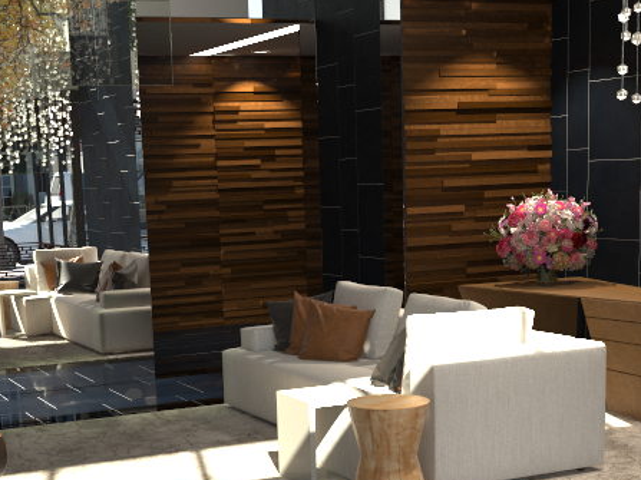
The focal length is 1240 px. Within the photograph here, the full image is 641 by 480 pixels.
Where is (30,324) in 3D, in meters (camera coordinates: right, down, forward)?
(-2.22, 0.65, 9.38)

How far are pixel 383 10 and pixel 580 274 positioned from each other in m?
2.44

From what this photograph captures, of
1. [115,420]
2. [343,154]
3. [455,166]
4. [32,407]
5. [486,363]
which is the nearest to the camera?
[486,363]

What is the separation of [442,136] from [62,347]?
3293 mm

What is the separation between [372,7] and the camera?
9525 mm

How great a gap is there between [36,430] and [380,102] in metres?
3.57

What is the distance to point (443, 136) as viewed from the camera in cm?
935

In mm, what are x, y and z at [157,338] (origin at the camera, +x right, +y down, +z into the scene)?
(-1644, 995, 12351)

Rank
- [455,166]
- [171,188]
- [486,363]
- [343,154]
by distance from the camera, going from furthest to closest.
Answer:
[171,188], [343,154], [455,166], [486,363]

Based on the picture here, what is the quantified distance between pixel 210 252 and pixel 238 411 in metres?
4.97

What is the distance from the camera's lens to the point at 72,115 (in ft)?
31.2

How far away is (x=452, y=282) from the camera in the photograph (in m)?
9.40

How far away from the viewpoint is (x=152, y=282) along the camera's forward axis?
1288 cm

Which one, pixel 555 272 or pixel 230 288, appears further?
pixel 230 288

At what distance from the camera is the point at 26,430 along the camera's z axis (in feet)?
25.9

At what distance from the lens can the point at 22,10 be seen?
27.5 ft

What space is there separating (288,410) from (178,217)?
6.83 meters

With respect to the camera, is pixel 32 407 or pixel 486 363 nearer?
pixel 486 363

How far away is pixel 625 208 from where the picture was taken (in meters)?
9.00

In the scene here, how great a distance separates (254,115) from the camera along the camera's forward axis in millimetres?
13311

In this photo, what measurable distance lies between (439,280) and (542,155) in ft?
4.18

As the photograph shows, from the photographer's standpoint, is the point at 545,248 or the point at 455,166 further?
the point at 455,166

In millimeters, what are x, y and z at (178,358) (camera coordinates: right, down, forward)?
(-1265, 1060, 10931)
